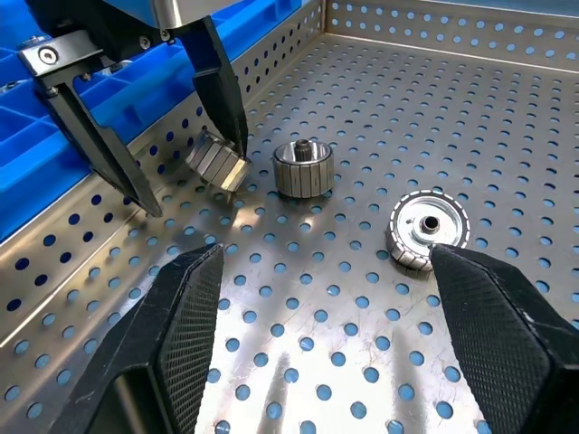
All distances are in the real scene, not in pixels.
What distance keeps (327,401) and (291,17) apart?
314 mm

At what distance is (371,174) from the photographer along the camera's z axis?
23.3 centimetres

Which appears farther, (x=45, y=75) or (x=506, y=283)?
(x=45, y=75)

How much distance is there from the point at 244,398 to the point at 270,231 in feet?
0.30

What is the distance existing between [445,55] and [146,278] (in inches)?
12.90

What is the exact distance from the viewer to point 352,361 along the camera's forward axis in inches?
6.18

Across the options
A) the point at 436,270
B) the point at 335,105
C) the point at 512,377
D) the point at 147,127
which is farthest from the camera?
the point at 335,105

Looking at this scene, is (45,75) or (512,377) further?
(45,75)

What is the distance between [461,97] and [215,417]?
0.938ft

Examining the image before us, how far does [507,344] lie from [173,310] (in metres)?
0.06

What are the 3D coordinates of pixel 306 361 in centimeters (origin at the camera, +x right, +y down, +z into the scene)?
(1.0, 6.3, 15.8)

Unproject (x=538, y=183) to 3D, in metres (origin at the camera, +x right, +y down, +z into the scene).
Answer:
(0.157, -0.022, 0.216)

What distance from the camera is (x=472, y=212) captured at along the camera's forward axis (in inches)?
8.18

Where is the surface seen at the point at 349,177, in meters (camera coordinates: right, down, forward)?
(0.043, -0.028, 0.233)

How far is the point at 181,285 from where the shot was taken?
7.3cm

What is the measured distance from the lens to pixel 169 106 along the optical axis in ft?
0.73

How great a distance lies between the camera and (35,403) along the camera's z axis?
15.3cm

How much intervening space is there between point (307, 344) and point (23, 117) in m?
0.24

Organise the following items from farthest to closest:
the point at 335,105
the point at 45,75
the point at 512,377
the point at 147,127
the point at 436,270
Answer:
1. the point at 335,105
2. the point at 147,127
3. the point at 45,75
4. the point at 436,270
5. the point at 512,377

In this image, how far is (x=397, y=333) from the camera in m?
0.16

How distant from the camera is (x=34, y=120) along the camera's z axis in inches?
9.43

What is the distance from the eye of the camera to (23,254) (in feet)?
0.56

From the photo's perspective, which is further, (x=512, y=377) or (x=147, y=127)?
(x=147, y=127)
